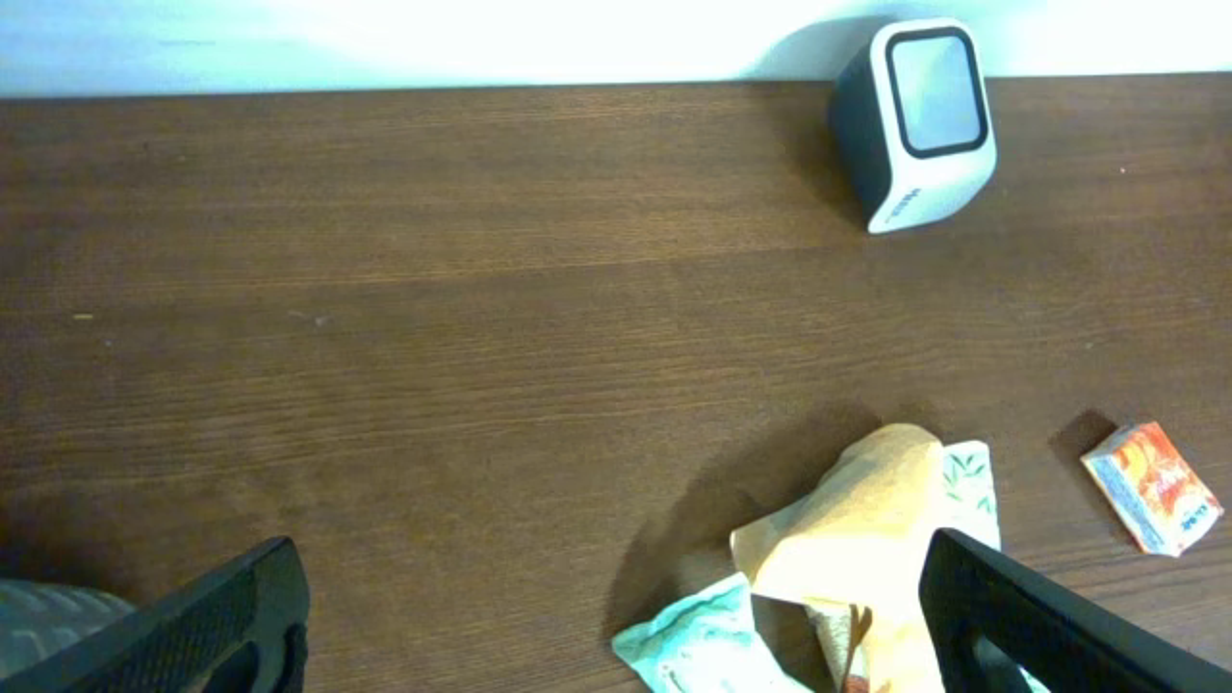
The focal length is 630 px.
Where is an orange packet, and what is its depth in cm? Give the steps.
Location: (1161, 499)
Endpoints: (1118, 514), (1187, 464)
Apparent span = sqrt((1187 - 1118)^2 + (514 - 464)^2) = 85 px
Actual span ≈ 5.7 cm
Depth = focal length * actual span / apparent span = 630 * 5.7 / 85 = 42.2 cm
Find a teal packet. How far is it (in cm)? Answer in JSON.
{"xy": [695, 651], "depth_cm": 32.5}
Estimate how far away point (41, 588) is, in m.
0.271
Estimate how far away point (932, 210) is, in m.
0.463
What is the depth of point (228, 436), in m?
0.351
